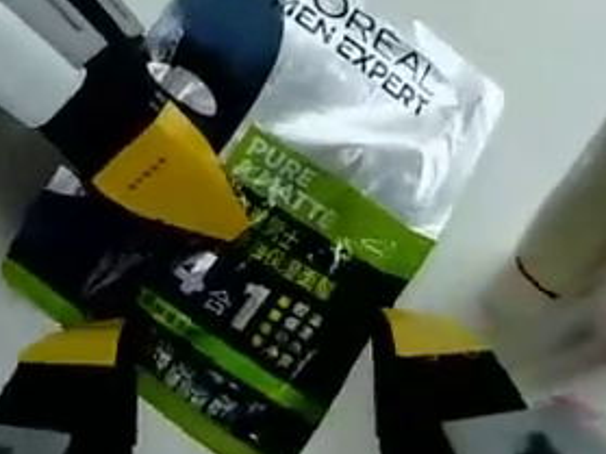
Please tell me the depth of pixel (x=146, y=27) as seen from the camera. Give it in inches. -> Approximately 7.9 inches.
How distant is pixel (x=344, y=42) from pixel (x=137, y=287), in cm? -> roughly 9.9 centimeters
